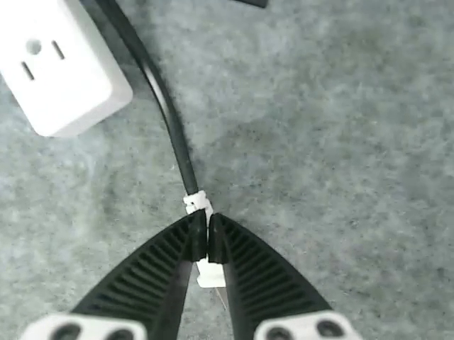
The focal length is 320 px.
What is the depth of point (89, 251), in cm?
13.9
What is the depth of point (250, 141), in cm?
12.6
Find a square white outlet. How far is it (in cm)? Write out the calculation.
Pixel: (60, 67)
Endpoints: (8, 85), (99, 32)
Size in the image = sqrt((99 - 8)^2 + (85 - 32)^2) = 105 px
Real size: about 3.4 cm
Depth = focal length * real size / size in the image = 320 * 3.4 / 105 = 10.4 cm
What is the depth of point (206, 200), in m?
0.131
